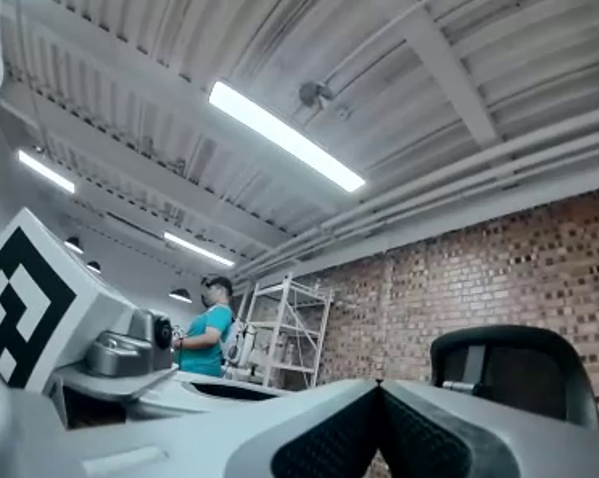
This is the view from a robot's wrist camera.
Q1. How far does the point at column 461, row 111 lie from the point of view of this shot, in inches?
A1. 49.9

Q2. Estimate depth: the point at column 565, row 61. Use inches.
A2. 30.4

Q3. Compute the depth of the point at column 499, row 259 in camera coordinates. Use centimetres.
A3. 134.1

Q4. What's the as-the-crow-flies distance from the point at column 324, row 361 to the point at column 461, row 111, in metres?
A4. 2.648

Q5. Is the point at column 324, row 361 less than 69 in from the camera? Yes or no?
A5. No.

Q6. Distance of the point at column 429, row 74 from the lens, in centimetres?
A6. 135.8

